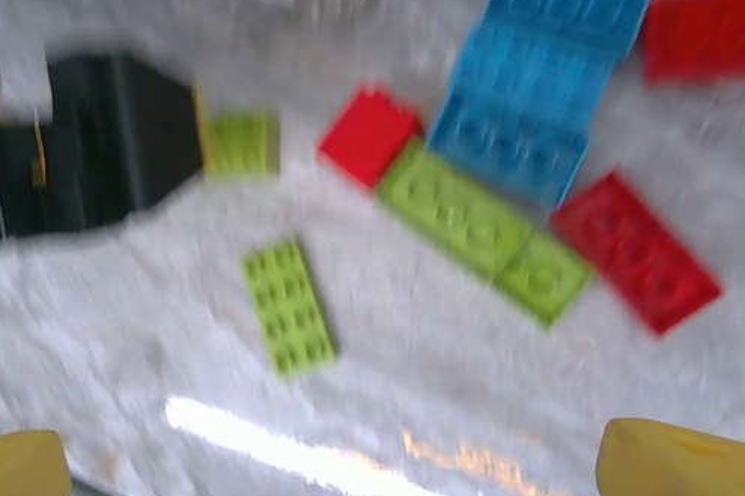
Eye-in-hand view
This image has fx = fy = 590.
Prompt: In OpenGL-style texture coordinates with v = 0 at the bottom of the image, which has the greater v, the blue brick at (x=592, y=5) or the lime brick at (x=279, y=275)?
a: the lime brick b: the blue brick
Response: b

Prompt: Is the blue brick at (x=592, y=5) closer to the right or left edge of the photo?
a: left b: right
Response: b

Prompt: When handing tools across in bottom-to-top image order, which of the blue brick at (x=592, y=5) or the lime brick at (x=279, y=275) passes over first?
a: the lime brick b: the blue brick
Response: a

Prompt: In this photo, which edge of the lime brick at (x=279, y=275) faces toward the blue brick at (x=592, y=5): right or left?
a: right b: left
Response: a

